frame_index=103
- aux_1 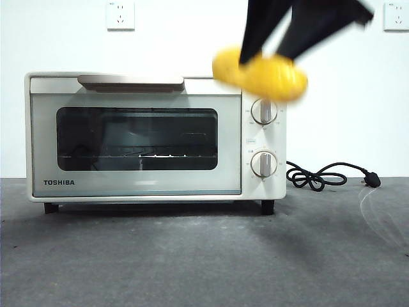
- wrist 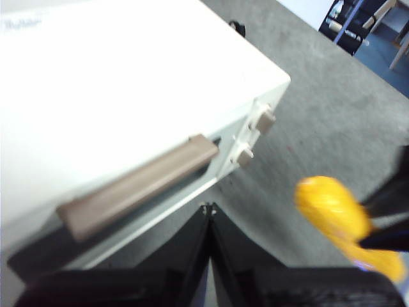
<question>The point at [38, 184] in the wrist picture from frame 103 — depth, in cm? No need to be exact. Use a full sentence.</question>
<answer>The picture puts the point at [38, 184] in the wrist picture from frame 103 at a depth of 20 cm.</answer>
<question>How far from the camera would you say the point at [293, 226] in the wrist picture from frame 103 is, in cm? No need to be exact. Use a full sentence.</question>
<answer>The point at [293, 226] in the wrist picture from frame 103 sits 47 cm from the camera.</answer>
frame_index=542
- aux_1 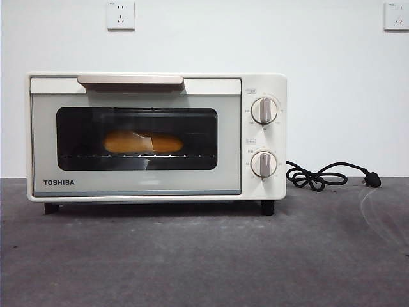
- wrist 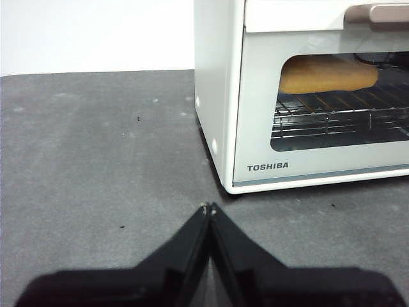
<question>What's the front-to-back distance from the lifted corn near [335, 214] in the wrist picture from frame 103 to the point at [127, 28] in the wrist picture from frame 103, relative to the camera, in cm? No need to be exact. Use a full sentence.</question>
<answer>The front-to-back separation from the lifted corn near [335, 214] in the wrist picture from frame 103 back to the point at [127, 28] in the wrist picture from frame 103 is 7 cm.</answer>
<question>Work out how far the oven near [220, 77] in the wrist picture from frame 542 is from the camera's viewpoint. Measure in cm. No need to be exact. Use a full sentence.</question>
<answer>From where the picture was taken, the oven near [220, 77] in the wrist picture from frame 542 is about 25 cm away.</answer>
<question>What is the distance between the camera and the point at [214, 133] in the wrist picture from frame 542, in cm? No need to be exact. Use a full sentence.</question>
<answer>The range from the camera to the point at [214, 133] in the wrist picture from frame 542 is 31 cm.</answer>
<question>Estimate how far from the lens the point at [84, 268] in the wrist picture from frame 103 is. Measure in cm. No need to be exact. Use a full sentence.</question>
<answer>The point at [84, 268] in the wrist picture from frame 103 has a depth from the camera of 33 cm.</answer>
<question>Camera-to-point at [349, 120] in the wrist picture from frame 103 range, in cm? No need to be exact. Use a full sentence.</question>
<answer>The point at [349, 120] in the wrist picture from frame 103 has a depth from the camera of 68 cm.</answer>
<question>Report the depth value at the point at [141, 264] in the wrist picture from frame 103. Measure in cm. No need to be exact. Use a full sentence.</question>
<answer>The distance between the lens and the point at [141, 264] in the wrist picture from frame 103 is 8 cm.</answer>
